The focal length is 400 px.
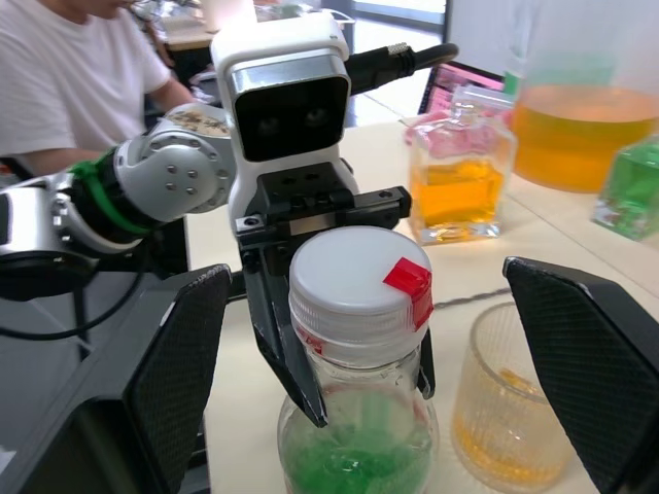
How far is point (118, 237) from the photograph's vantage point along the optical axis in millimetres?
275

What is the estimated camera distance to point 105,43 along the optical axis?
2.867ft

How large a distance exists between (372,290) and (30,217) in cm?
26.5

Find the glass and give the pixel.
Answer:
(516, 400)

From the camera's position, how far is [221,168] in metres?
0.24

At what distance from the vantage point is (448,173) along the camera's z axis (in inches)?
15.88

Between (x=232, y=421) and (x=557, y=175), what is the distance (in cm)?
48.0

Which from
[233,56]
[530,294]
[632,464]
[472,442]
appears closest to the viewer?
[632,464]

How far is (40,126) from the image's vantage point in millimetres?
783

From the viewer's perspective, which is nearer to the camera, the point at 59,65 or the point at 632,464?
the point at 632,464

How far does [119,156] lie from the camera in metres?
0.24

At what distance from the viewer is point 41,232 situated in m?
0.26

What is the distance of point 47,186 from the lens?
0.27 metres

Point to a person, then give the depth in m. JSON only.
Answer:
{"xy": [71, 71], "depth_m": 0.829}

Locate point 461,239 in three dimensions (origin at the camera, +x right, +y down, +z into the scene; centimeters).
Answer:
(14.5, -0.5, 44.1)

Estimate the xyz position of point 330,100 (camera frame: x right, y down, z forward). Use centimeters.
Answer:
(0.1, -4.9, 13.7)

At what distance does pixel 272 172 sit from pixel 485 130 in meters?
0.30

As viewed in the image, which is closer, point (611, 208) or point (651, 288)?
point (651, 288)

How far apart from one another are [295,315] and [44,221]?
23.9 cm
